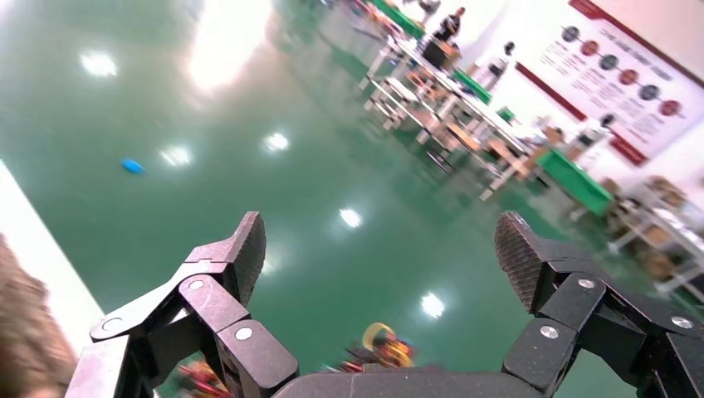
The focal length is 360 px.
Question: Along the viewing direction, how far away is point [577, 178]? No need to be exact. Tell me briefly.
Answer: Depth: 5.1 m.

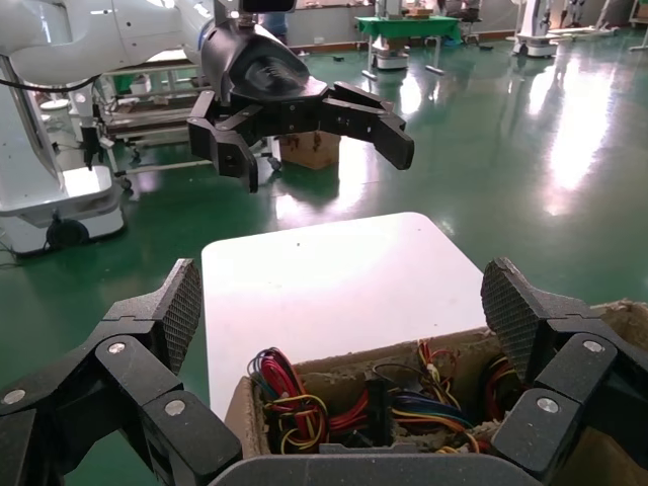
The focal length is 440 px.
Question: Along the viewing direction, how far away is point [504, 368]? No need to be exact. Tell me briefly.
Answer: Depth: 0.4 m.

